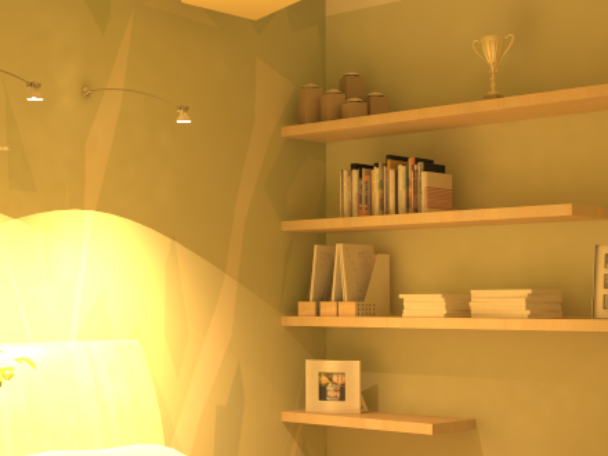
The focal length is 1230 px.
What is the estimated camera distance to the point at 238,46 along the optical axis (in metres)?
5.03

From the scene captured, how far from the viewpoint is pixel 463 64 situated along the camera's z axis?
5.01 metres

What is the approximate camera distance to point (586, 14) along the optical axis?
184 inches

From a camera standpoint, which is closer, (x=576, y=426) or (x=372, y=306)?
(x=576, y=426)

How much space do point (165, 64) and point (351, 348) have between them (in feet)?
4.89

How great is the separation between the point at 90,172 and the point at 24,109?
1.17 ft

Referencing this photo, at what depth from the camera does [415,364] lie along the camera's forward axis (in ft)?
16.7

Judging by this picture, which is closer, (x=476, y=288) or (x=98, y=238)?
(x=98, y=238)

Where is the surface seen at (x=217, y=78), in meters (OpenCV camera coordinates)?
(-0.35, -0.60, 4.93)

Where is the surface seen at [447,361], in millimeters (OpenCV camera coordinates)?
(571, 537, 4990)

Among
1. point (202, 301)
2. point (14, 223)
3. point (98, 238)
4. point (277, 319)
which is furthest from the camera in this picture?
point (277, 319)

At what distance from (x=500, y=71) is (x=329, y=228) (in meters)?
0.92

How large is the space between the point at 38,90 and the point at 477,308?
1.91 meters

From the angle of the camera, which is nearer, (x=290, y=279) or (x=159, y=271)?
(x=159, y=271)

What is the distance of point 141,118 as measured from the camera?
4601 mm

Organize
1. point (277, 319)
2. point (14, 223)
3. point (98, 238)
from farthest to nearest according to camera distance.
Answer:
point (277, 319) → point (98, 238) → point (14, 223)

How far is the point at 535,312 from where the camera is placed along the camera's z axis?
177 inches

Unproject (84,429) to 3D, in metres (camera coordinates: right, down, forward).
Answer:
(-0.74, 0.68, 4.10)

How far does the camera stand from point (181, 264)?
4.73m

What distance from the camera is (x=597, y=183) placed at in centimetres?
461

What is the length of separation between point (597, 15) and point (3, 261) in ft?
7.69

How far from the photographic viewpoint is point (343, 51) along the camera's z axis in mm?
5404

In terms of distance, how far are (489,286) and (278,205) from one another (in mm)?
944
